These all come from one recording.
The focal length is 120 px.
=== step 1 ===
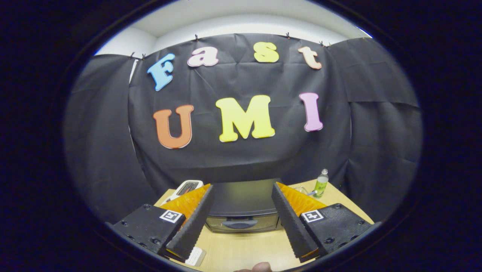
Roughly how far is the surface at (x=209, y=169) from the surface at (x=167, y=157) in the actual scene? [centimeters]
30 cm

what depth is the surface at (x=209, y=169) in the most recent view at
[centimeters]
71 cm

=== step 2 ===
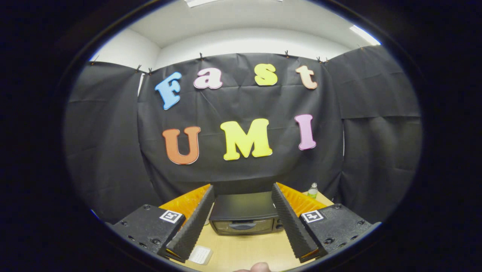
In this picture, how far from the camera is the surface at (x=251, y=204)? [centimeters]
49 cm

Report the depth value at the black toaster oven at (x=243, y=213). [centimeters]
42 cm

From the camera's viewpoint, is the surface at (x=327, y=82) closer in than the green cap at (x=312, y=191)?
no

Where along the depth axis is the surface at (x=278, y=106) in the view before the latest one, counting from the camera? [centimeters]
74 cm

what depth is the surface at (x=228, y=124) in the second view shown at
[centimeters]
85 cm

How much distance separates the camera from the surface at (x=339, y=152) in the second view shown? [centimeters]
89 cm

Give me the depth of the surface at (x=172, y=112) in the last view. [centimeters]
80 cm

